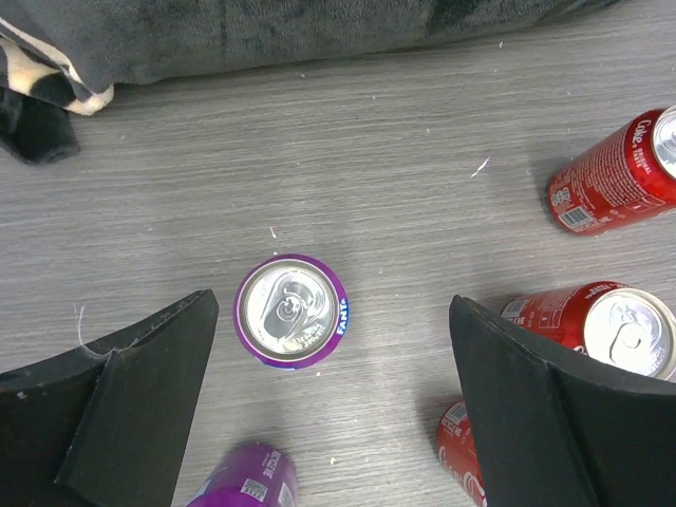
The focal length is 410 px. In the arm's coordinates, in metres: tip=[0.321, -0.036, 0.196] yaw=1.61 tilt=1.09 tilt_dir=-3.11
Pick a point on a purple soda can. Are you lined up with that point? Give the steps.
Purple soda can: pixel (292, 306)
Spot straight below the gripper: (329, 314)
Error right in the image ≈ -0.020 m
Error up in the image ≈ 0.004 m
Image right, in the arm's axes = (cos(yaw), sin(yaw)) = (cos(1.61), sin(1.61)) = (-0.039, 0.999)
Image up, in the arm's axes = (-sin(yaw), cos(yaw)) = (-0.999, -0.039)
Move = error right × image right + error up × image up = -0.020 × (-0.039, 0.999) + 0.004 × (-0.999, -0.039) = (-0.003, -0.020) m
Goal = tip + move = (0.321, -0.036) + (-0.003, -0.020) = (0.318, -0.056) m
Length of the move = √((-0.003)² + (-0.020)²) = 0.02022 m
Lined up (within 0.02 m)? 0.02022 ≥ 0.02, so no
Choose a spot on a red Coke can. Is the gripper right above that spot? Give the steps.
Red Coke can: pixel (456, 453)
Spot straight below the gripper: (329, 314)
Error right in the image ≈ 0.083 m
Error up in the image ≈ -0.082 m
Image right, in the arm's axes = (cos(yaw), sin(yaw)) = (cos(1.61), sin(1.61)) = (-0.039, 0.999)
Image up, in the arm's axes = (-sin(yaw), cos(yaw)) = (-0.999, -0.039)
Move = error right × image right + error up × image up = 0.083 × (-0.039, 0.999) + (-0.082) × (-0.999, -0.039) = (0.079, 0.086) m
Goal = tip + move = (0.321, -0.036) + (0.079, 0.086) = (0.400, 0.050) m
Length of the move = √(0.079² + 0.086²) = 0.117 m
Lined up (within 0.02 m)? 0.117 ≥ 0.02, so no
